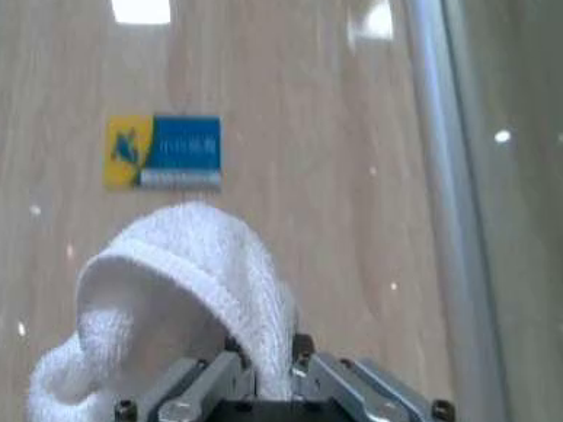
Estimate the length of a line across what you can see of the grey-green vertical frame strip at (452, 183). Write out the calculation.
True size ≈ 4.6 cm
Edges: (431, 186), (472, 181)
Size in the image = √((472 − 431)² + (186 − 181)²) = 41 px
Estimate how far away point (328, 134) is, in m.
0.529
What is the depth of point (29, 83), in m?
0.525
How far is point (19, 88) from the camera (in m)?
0.525
